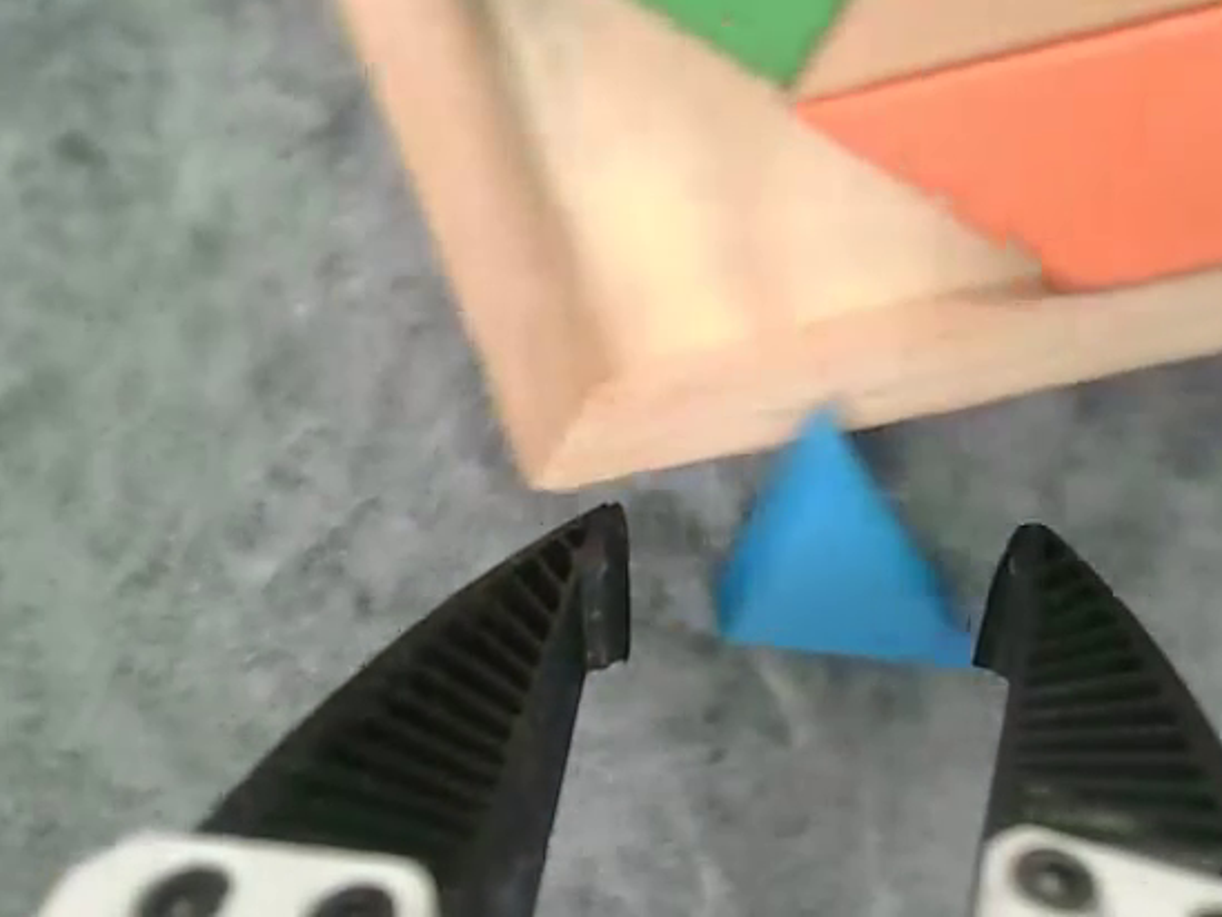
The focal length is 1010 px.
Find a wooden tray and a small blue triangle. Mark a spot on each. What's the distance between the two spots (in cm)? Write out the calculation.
Wooden tray: at (677, 270), depth ~ 11.6 cm
Small blue triangle: at (826, 577), depth ~ 12.5 cm
Gap in the image plane ~ 4.1 cm
Depth gap = 12.5 - 11.6 = 0.9 cm
Total distance = sqrt(gap in the image plane**2 + depth gap**2) = sqrt(4.1**2 + 0.9**2) = 4.2 cm
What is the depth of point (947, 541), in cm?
14.0
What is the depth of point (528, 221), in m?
0.111
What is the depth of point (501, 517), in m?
0.134
